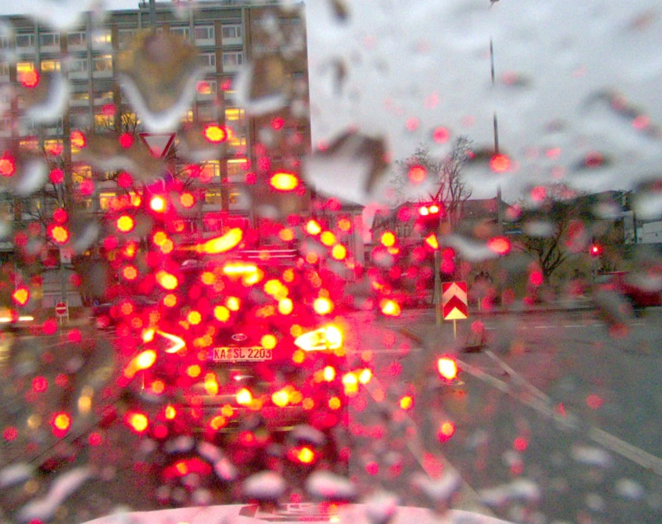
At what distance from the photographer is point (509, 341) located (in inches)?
487

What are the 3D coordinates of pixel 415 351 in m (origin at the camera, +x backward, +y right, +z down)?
(-12.67, 1.71, 1.85)

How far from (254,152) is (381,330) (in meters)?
4.64

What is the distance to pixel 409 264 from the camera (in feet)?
42.2

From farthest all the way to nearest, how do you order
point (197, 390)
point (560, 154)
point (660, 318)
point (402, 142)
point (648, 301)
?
1. point (648, 301)
2. point (660, 318)
3. point (402, 142)
4. point (560, 154)
5. point (197, 390)

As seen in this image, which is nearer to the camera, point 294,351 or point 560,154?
point 294,351

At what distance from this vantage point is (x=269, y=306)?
15.9ft

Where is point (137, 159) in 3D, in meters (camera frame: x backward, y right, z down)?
(-12.41, -4.13, -2.12)

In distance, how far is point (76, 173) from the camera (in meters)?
12.0

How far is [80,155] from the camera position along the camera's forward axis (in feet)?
39.6

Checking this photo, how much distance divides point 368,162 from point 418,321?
16.4 feet

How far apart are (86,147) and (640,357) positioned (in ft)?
36.3

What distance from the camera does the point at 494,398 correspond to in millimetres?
12290

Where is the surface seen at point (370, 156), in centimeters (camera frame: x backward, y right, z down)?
(-1584, 95, -270)

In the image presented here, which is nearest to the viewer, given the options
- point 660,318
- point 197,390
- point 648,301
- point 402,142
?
point 197,390

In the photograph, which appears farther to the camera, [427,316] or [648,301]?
[648,301]

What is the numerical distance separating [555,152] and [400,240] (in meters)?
3.41

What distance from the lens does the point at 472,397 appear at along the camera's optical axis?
1239cm

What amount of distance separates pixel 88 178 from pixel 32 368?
18.6m

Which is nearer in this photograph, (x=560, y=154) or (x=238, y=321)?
(x=238, y=321)

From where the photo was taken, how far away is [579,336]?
1206 cm

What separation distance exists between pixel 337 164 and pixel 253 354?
11.7m

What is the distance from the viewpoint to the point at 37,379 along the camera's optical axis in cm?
2696
